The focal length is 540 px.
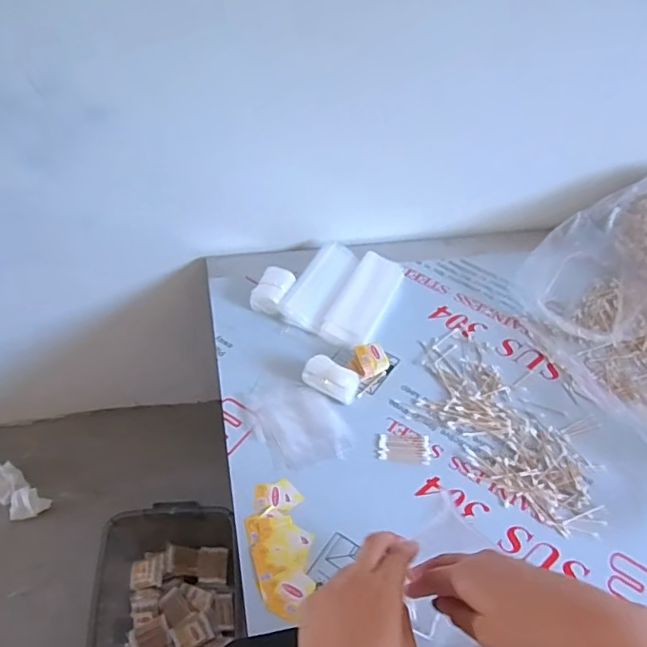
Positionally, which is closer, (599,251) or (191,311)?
(599,251)

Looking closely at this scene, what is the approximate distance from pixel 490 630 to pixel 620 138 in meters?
1.681

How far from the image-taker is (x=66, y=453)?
1.186 m

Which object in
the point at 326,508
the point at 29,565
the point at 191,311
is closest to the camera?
the point at 326,508

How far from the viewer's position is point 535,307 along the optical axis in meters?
0.950

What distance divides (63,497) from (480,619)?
1078mm

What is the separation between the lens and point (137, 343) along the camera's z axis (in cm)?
134.2

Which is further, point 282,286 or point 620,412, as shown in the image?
point 282,286

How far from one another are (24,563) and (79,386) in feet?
1.395

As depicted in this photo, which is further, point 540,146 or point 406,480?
point 540,146

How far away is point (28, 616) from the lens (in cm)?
96.0

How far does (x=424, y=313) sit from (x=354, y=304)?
12.4cm

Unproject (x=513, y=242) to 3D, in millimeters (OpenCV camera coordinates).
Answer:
(343, -134, 1045)

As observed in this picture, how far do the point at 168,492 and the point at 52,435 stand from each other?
0.980 ft

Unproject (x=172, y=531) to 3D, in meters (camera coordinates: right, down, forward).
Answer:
(-0.311, 0.429, 1.031)

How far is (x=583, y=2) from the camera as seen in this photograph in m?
1.670

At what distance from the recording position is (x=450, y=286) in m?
1.011

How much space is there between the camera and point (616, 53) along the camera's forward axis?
1.625 m

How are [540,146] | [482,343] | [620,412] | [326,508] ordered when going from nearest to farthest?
[326,508]
[620,412]
[482,343]
[540,146]

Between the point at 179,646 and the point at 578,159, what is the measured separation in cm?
171.2

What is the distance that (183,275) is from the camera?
134.8 centimetres

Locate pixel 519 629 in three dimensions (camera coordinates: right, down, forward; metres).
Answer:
(0.123, 0.191, 0.309)

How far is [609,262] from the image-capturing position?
0.993m
